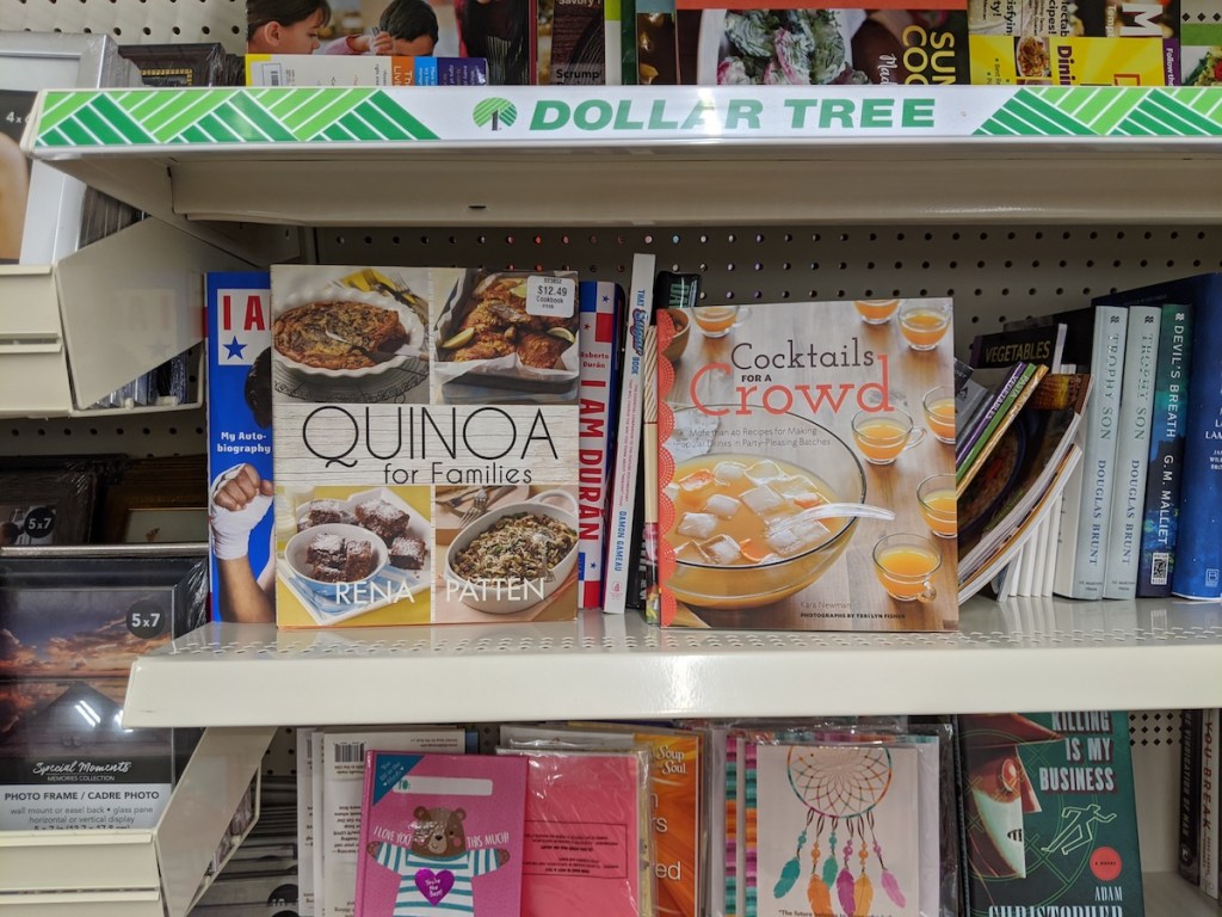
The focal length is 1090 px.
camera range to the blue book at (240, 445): 0.718 m
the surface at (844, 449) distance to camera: 0.687 m
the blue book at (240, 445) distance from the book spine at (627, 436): 0.256 m
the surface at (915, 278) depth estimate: 0.875 m
